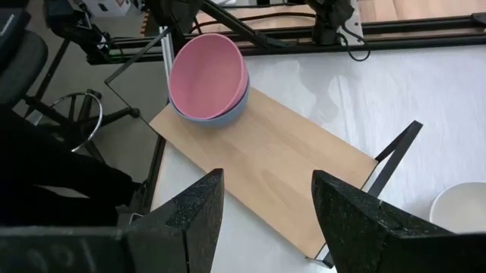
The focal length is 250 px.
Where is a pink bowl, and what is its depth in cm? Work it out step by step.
Location: (208, 80)
Edges: (177, 108), (237, 48)
Span in the image = √((237 − 177)² + (108 − 48)²) = 85 px
True span ≈ 14.6 cm
Depth = focal length × true span / span in the image = 250 × 14.6 / 85 = 42.9 cm
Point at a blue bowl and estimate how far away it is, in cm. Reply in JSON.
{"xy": [228, 117], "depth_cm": 42.8}
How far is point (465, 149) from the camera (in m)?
0.449
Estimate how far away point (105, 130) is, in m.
1.708
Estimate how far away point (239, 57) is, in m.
0.410
